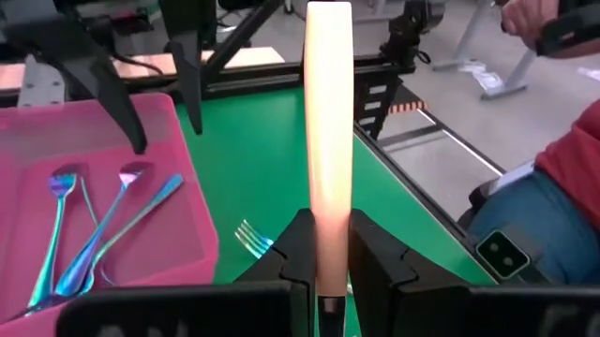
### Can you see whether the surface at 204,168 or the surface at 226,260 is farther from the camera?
In this photo, of the surface at 204,168 and the surface at 226,260, the more distant one is the surface at 204,168.

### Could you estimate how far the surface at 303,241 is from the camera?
The depth of the surface at 303,241 is 0.080 metres.

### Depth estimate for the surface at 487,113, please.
The depth of the surface at 487,113 is 2.388 metres.

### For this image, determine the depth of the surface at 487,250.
In this image, the depth of the surface at 487,250 is roughly 0.334 metres.

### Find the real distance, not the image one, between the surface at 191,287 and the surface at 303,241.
The distance of the surface at 191,287 from the surface at 303,241 is about 0.046 metres.

